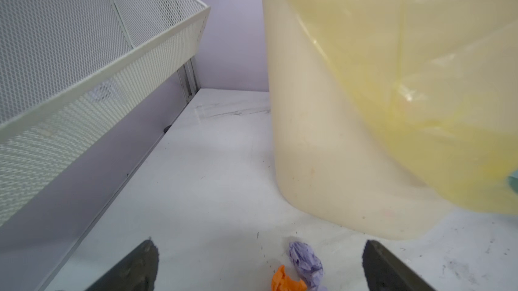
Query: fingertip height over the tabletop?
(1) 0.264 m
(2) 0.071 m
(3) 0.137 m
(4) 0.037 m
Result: 3
